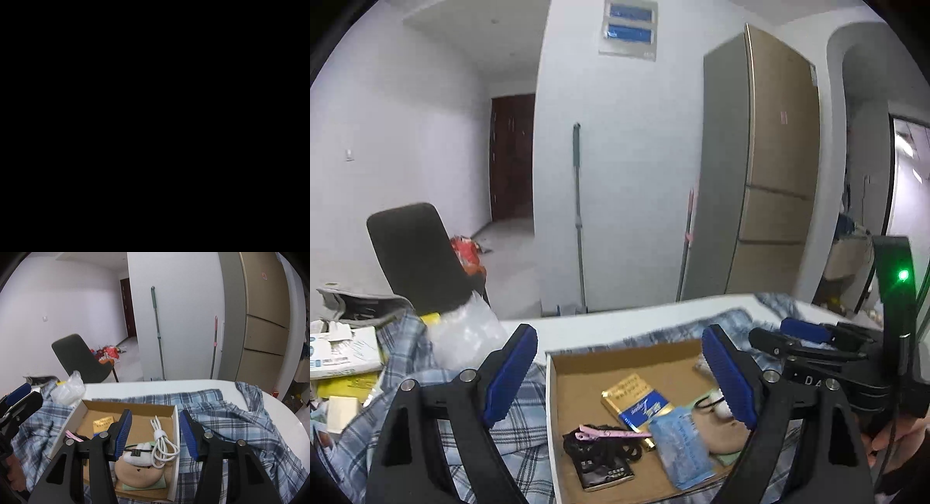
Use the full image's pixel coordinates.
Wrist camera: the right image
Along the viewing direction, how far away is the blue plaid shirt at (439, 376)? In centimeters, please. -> 18.4
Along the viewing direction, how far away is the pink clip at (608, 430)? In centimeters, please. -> 18.6
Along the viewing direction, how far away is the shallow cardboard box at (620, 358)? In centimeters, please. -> 28.4
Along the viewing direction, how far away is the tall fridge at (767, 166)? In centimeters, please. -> 83.7
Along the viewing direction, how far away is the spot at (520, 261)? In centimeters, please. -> 238.8
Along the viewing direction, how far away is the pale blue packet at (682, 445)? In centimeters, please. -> 16.3
